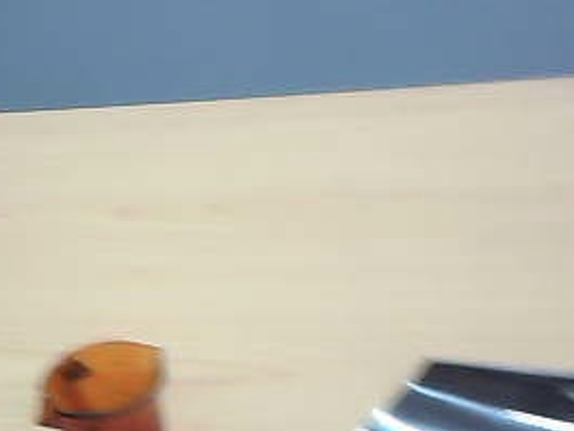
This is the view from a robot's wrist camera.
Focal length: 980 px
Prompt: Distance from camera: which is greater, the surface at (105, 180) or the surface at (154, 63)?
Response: surface at (154, 63)

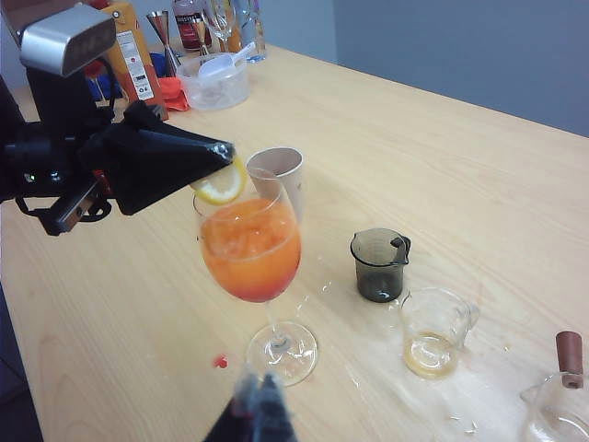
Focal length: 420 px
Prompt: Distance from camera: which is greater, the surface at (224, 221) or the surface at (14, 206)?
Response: surface at (14, 206)

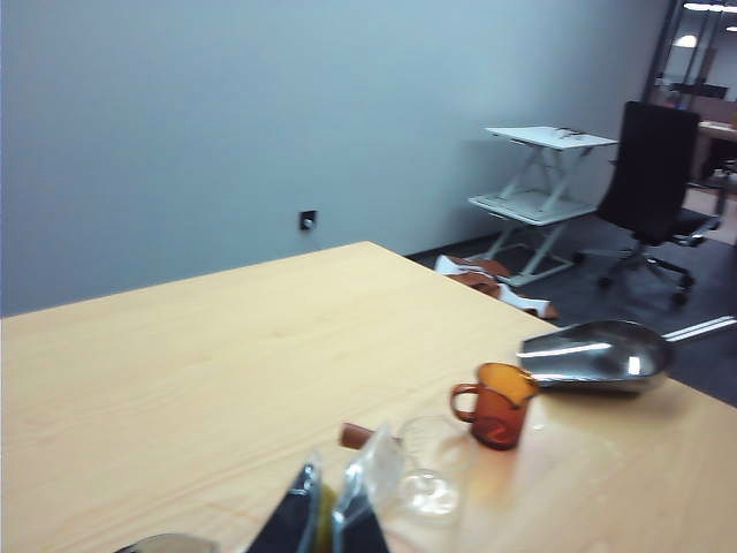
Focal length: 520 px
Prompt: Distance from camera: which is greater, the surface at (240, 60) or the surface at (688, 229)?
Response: surface at (688, 229)

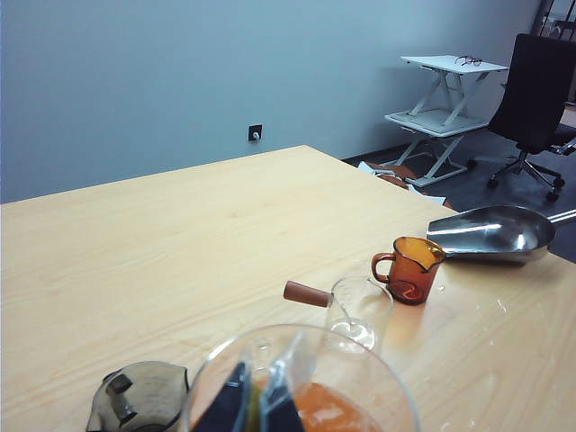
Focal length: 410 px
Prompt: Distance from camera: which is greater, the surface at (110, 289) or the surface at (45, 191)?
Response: surface at (45, 191)

